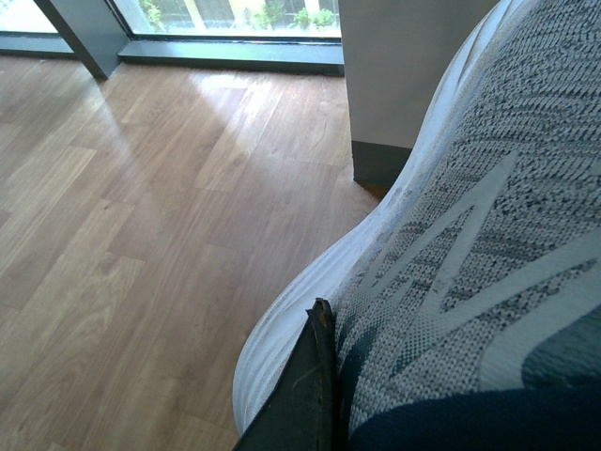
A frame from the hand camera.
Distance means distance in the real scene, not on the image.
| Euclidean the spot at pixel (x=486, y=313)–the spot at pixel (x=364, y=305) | 24 mm |
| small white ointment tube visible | nope |
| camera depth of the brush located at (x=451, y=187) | brush not visible |
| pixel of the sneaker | (x=470, y=235) |
